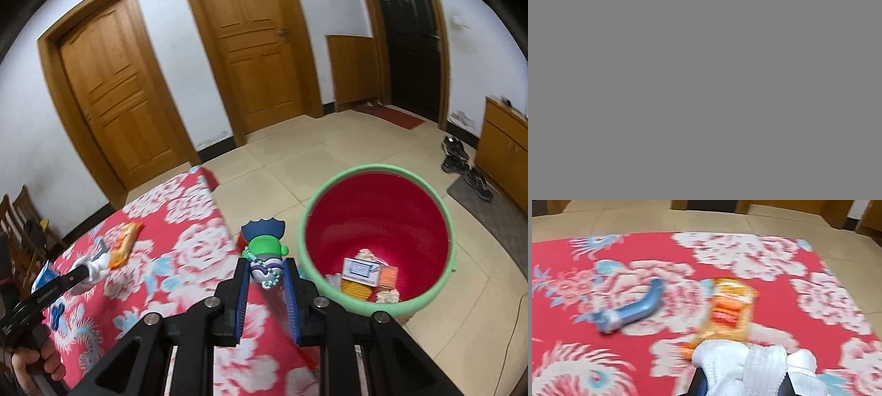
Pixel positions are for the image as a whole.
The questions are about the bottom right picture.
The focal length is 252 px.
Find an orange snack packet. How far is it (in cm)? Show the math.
Location: (729, 311)
Opposite edges: (706, 315), (748, 332)
Apparent size = √((748 - 706)² + (332 - 315)²) = 45 px
Actual size ≈ 4.0 cm
Distance from the camera = focal length × actual size / apparent size = 252 × 4.0 / 45 = 22.4 cm
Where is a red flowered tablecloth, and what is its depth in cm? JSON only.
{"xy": [544, 327], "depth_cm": 17.9}
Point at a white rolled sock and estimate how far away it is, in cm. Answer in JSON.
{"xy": [748, 392], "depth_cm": 10.4}
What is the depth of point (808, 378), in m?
0.120
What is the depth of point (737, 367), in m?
0.111
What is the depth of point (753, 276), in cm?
29.9
